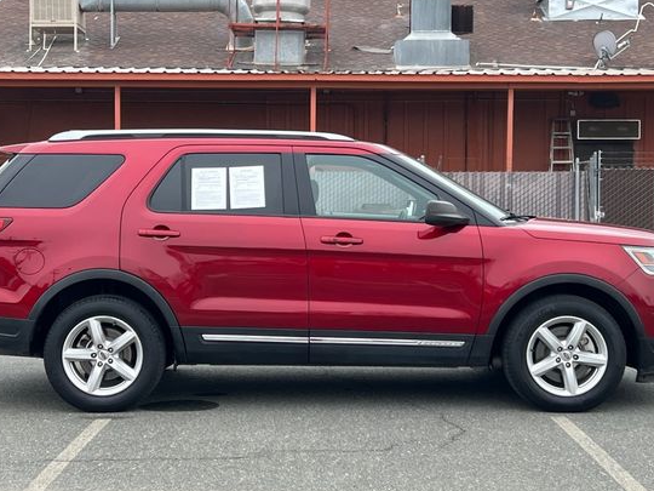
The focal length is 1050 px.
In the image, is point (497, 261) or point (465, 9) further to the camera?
point (465, 9)

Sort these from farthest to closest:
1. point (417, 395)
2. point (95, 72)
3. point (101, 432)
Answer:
point (95, 72) → point (417, 395) → point (101, 432)

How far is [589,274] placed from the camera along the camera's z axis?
6836 millimetres

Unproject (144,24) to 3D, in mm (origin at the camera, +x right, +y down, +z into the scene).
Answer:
(-4718, -5706, 27201)

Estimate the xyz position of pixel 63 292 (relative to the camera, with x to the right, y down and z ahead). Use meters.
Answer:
(-1.74, 0.31, 6.92)

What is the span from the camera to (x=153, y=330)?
6.82 meters

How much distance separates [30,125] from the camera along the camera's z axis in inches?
969

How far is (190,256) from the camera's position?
6834 millimetres

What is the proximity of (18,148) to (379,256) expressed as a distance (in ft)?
8.37

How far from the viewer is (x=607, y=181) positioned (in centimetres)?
2025

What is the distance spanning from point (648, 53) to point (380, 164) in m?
19.3

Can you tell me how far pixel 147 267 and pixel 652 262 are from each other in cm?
333

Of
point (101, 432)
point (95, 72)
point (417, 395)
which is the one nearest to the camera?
point (101, 432)

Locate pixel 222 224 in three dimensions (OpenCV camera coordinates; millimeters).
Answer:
(-685, -135, 6875)

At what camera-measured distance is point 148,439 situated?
20.4 feet

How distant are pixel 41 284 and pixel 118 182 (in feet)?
2.73

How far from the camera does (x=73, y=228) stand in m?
6.87

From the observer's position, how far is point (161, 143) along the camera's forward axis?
23.3ft

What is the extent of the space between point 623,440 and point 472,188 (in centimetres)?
1467

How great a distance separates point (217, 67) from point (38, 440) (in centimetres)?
1813

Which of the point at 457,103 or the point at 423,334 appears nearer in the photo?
the point at 423,334

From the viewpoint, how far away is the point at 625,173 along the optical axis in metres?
20.4

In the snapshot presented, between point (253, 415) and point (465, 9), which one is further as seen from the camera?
point (465, 9)
